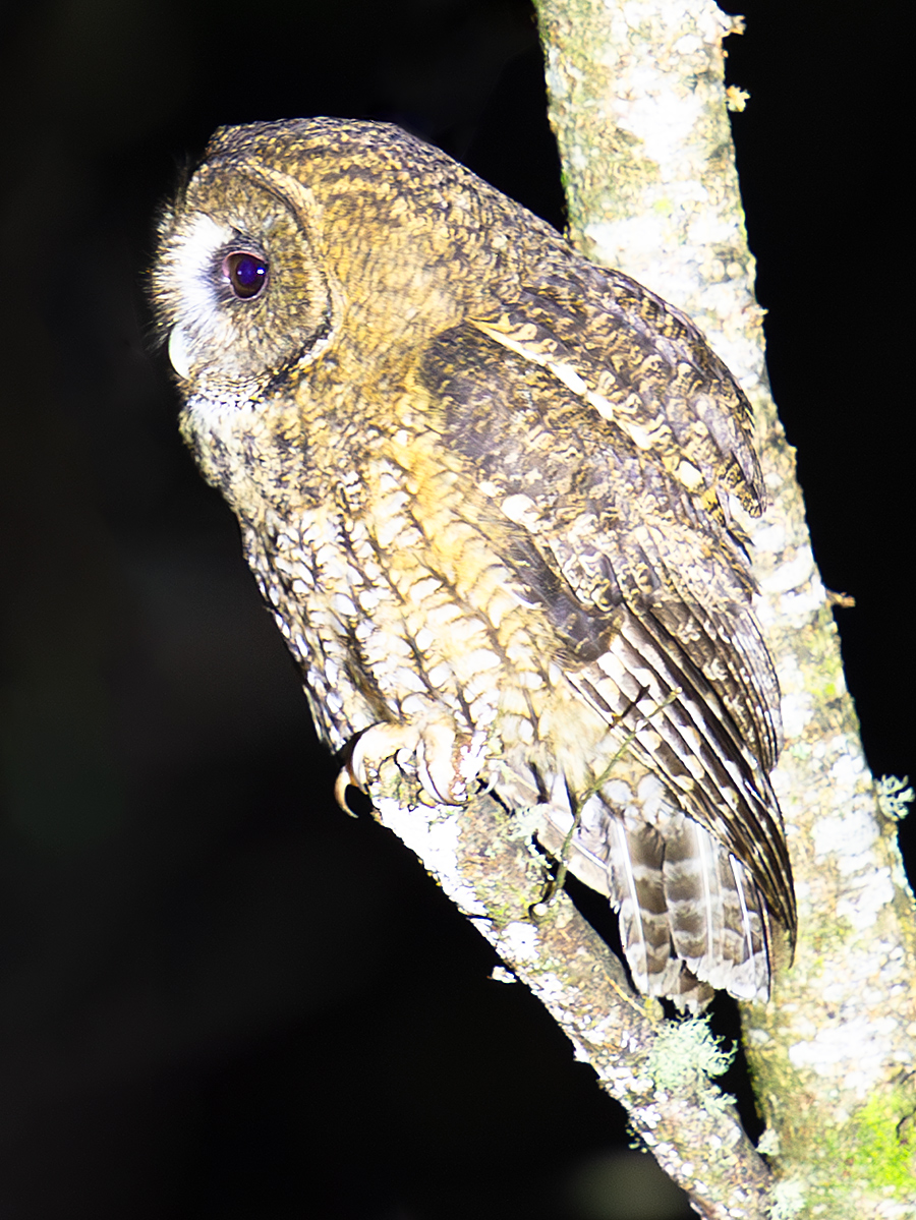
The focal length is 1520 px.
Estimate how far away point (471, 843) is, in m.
0.457
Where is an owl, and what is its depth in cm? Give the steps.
Location: (494, 521)
Endpoints: (244, 130), (768, 985)
Apparent span = √((768 − 244)² + (985 − 130)²) = 1003 px
Physical span ≈ 33.0 cm
Distance from the camera = focal length × physical span ÷ apparent span = 1520 × 33.0 ÷ 1003 = 50.0 cm
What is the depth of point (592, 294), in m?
0.515
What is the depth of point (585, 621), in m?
0.492
